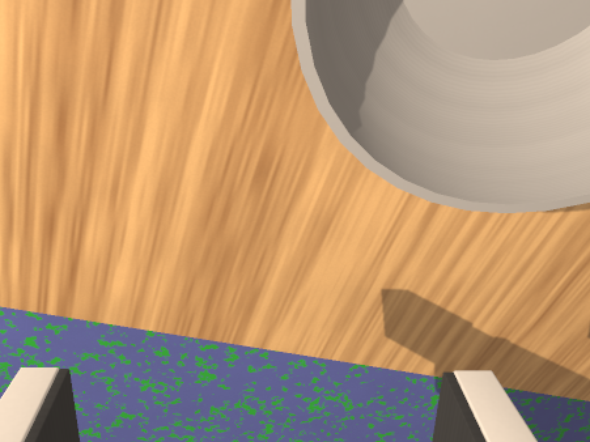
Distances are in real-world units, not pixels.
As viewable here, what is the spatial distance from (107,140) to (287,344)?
0.386 ft

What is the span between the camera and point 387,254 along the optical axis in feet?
0.741

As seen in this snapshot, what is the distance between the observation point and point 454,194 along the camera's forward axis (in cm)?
16.3

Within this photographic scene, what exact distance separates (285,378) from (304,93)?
14.1 cm

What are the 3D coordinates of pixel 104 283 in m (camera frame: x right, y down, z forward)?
(-0.073, 0.024, 0.225)

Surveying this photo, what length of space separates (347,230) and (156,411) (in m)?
0.136

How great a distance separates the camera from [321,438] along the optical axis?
0.304m

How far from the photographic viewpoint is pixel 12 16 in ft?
0.524

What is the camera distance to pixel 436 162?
0.168 metres

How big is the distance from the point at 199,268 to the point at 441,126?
0.337ft

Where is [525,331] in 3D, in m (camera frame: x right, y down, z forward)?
(0.096, 0.046, 0.259)

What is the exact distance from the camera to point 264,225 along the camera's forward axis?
21.3 cm

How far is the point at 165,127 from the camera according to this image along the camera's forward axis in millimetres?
185

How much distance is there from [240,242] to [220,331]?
0.049 meters

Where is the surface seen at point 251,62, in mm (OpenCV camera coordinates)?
(-13, -46, 174)

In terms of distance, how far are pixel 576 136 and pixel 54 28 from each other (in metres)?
0.148

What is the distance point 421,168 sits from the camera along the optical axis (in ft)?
0.540

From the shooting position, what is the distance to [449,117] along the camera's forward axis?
174 mm
